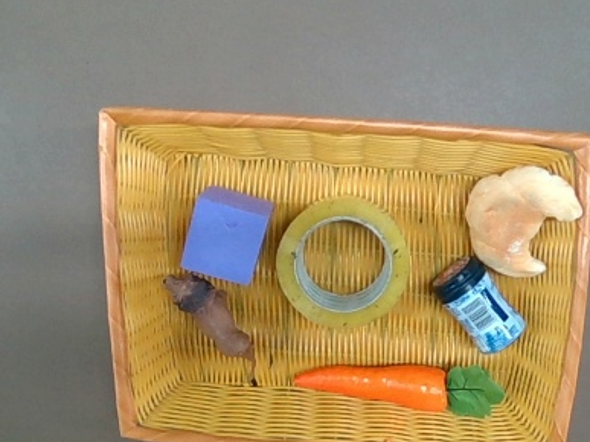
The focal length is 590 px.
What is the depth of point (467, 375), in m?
0.535
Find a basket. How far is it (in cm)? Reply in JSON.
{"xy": [183, 393], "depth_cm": 55.4}
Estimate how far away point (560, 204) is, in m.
0.467
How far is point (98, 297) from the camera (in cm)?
55.6
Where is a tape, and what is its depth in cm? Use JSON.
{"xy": [333, 310], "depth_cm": 50.5}
